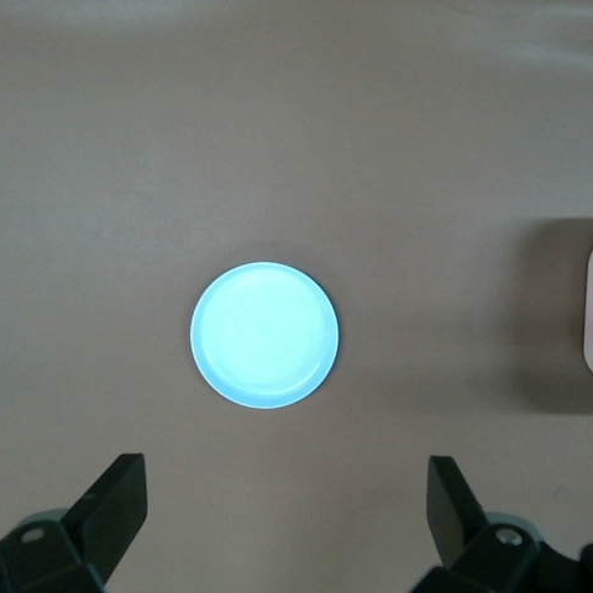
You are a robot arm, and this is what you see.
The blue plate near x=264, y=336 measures 18.8 centimetres across.
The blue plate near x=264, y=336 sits 61.5 centimetres from the camera.
